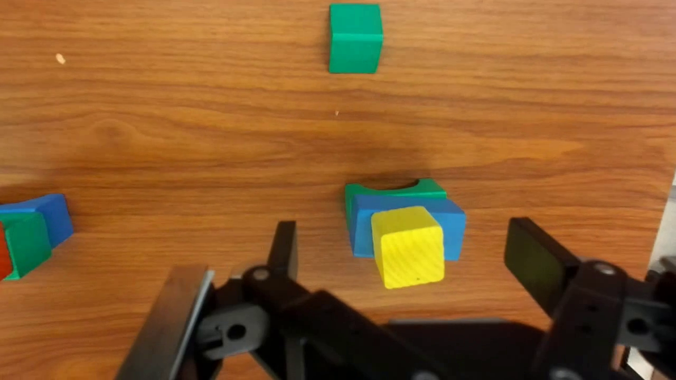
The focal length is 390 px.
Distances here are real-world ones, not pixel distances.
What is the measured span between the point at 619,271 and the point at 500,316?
8.54 inches

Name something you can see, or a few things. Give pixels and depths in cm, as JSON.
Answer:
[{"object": "blue block", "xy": [452, 225], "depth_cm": 22.0}, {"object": "yellow block", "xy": [411, 255], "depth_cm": 19.3}]

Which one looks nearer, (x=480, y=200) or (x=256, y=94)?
(x=256, y=94)

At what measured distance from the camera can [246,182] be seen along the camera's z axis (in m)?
0.268

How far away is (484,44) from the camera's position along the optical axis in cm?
24.9

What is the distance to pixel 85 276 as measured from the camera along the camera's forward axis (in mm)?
282

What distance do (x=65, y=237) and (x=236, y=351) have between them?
21.1 centimetres

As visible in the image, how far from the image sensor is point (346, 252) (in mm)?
288

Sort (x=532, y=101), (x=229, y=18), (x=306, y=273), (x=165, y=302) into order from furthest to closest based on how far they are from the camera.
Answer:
(x=306, y=273), (x=532, y=101), (x=229, y=18), (x=165, y=302)

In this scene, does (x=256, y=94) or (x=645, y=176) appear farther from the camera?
(x=645, y=176)

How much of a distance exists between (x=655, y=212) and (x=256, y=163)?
0.299m

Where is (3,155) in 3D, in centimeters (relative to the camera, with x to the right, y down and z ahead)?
(-21.9, -2.3, 25.3)

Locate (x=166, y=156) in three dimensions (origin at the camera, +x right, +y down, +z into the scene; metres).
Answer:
(-0.116, -0.024, 0.259)

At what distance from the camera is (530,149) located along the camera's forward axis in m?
0.272

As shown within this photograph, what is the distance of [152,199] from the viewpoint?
267mm

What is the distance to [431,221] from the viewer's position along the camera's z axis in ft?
0.638

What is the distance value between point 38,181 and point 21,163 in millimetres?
15

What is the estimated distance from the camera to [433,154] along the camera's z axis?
0.885 ft
